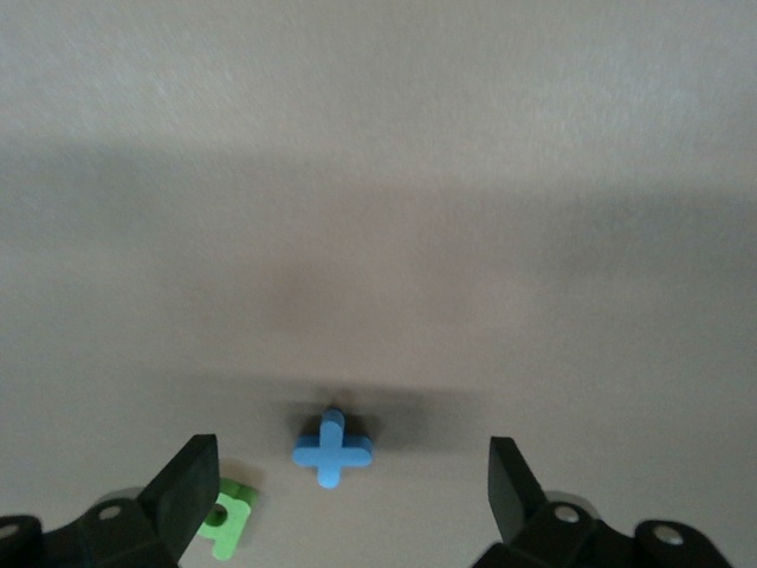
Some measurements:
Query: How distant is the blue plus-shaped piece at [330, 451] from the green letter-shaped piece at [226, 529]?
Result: 0.056 m
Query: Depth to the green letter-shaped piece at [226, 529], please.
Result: 0.179 m
